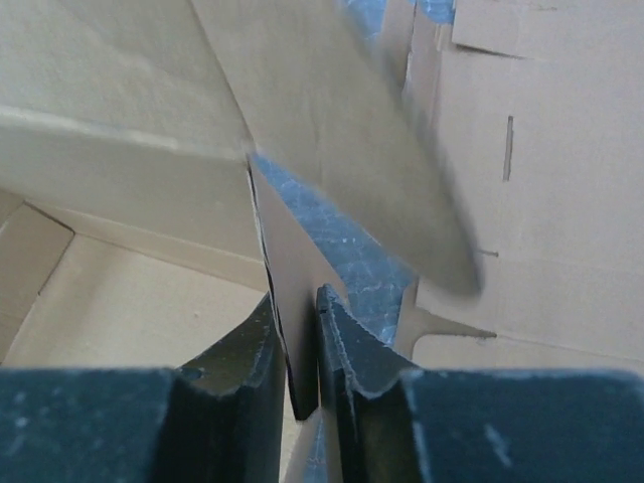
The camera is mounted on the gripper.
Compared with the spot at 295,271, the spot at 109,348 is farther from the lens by 206 millimeters.
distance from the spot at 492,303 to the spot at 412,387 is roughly 292 millimeters
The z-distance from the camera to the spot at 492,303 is 303 millimeters.
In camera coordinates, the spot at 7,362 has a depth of 338 millimeters.
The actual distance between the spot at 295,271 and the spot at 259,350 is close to 40 millimeters.
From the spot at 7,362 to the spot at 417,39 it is 432 millimeters.
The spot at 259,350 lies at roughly 88 millimeters from the camera.
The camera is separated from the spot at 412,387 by 34 millimeters.
